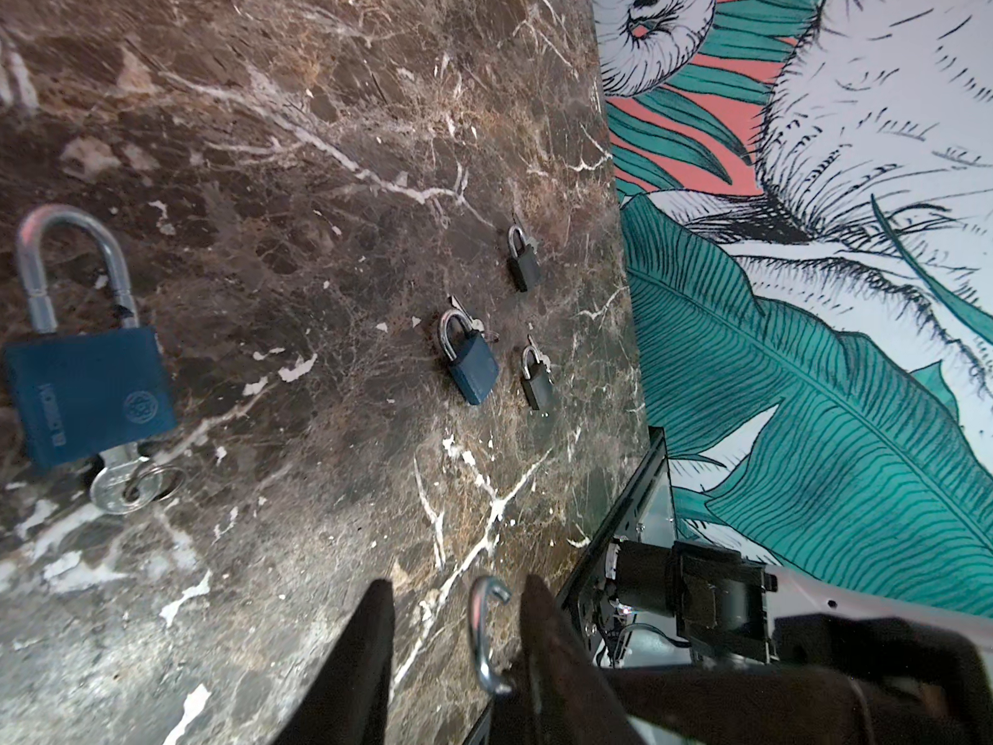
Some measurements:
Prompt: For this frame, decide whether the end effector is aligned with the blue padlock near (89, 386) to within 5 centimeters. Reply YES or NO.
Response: NO

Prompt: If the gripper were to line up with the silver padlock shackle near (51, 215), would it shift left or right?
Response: left

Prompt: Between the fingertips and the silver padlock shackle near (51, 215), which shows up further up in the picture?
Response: the silver padlock shackle near (51, 215)

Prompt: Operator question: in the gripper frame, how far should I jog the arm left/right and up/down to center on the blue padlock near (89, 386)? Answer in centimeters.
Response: left by 11.1 centimeters; up by 2.2 centimeters

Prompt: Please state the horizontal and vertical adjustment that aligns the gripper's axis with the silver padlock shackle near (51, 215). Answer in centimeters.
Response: left by 11.5 centimeters; up by 6.8 centimeters

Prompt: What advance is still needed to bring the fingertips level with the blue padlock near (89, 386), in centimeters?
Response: 5.2 centimeters

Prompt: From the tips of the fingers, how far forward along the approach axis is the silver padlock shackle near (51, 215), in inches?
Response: 2.6 inches

